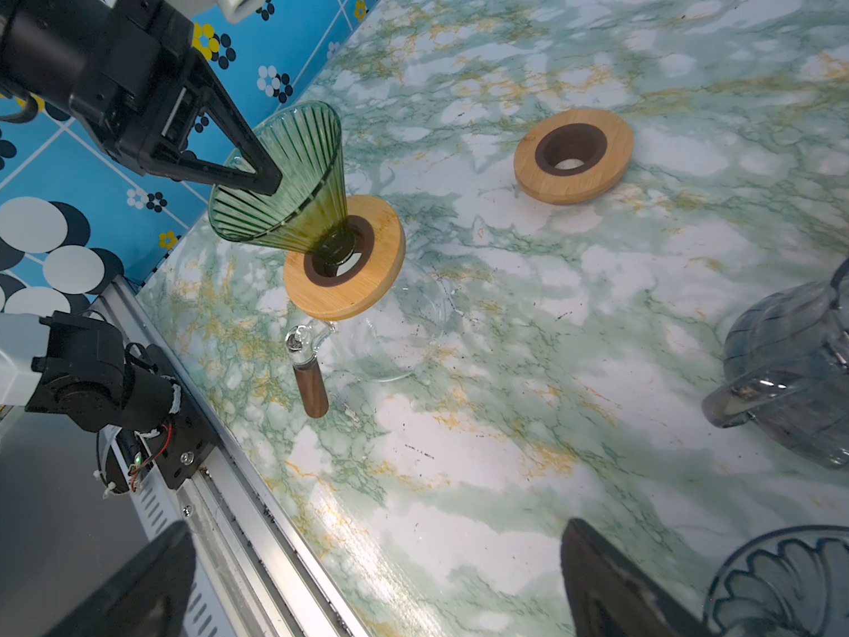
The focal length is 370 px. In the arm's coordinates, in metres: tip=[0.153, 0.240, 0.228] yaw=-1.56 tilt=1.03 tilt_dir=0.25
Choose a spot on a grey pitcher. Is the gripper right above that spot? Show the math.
Grey pitcher: at (801, 352)
Spot straight below the gripper: (487, 547)
Error right in the picture ≈ 0.179 m
Error up in the picture ≈ 0.079 m
Picture right, in the arm's axes = (cos(yaw), sin(yaw)) = (cos(-1.56), sin(-1.56)) = (0.011, -1.000)
Picture up, in the arm's axes = (-sin(yaw), cos(yaw)) = (1.000, 0.011)
Move = error right × picture right + error up × picture up = 0.179 × (0.011, -1.000) + 0.079 × (1.000, 0.011) = (0.081, -0.178) m
New position = tip + move = (0.153, 0.240) + (0.081, -0.178) = (0.234, 0.062) m
Distance to move = √(0.081² + (-0.178)²) = 0.196 m
Lined up (within 0.02 m)? 0.196 ≥ 0.02, so no
